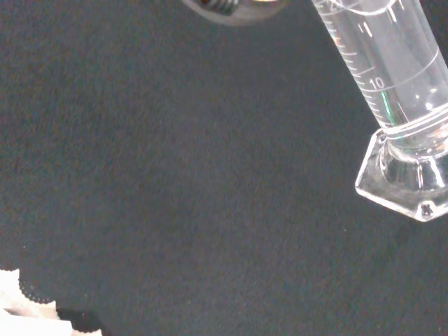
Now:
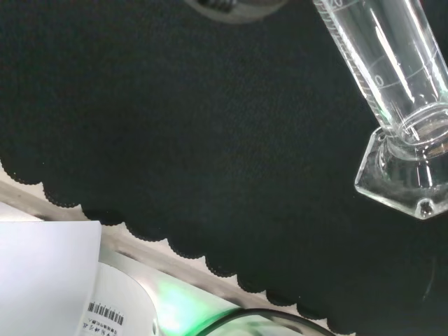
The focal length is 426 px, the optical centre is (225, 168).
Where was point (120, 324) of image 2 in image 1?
out of view
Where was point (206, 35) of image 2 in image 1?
[212, 122]
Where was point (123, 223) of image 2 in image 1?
[99, 331]
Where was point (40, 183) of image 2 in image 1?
[17, 270]
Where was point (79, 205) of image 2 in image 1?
[53, 302]
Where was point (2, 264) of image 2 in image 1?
out of view
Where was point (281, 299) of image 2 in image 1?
out of view
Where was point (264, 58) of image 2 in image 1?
[271, 150]
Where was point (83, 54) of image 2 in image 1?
[87, 132]
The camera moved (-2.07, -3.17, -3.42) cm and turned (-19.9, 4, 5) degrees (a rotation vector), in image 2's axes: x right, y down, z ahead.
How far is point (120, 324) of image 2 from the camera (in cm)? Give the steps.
Same point in image 1: out of view, so can't triangulate
Depth ≈ 33.2 cm
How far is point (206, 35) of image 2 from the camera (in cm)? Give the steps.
Same point in image 1: (212, 122)
Lens distortion: small
Corrected for the turn = (212, 122) rotated by (19.9, -4, -5) degrees = (167, -38)
Parallax in y = -38 - 35 = -73 px
Pixels from centre = -38 - 168 = -206 px
Depth = (focal length × move down - pixels from centre × move ahead) / parallax = (426 × (-3.17) - (-206) × (-3.42)) / (-73) = (-1350.42 - 704.52) / (-73) = -2054.94 / (-73) = 28.1 cm
